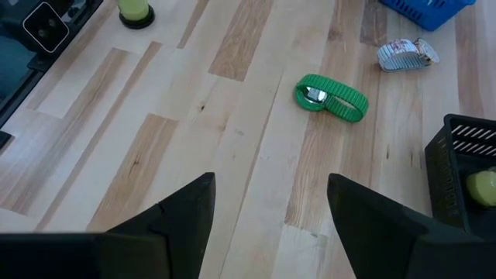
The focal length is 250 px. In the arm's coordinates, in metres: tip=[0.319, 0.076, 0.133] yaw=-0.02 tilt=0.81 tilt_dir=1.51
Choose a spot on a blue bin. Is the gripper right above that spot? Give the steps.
Blue bin: at (429, 12)
Where the gripper would land: (251, 226)
Gap right in the image ≈ 0.240 m
Gap up in the image ≈ 0.275 m
Image right, in the arm's axes = (cos(yaw), sin(yaw)) = (cos(-0.02), sin(-0.02)) = (1.000, -0.020)
Image up, in the arm's axes = (-sin(yaw), cos(yaw)) = (0.020, 1.000)
Move = gap right × image right + gap up × image up = 0.240 × (1.000, -0.020) + 0.275 × (0.020, 1.000) = (0.245, 0.270) m
Target = tip + move = (0.319, 0.076) + (0.245, 0.270) = (0.564, 0.346) m
Distance to move = √(0.245² + 0.270²) = 0.365 m
Lined up (within 0.02 m)? 0.365 ≥ 0.02, so no
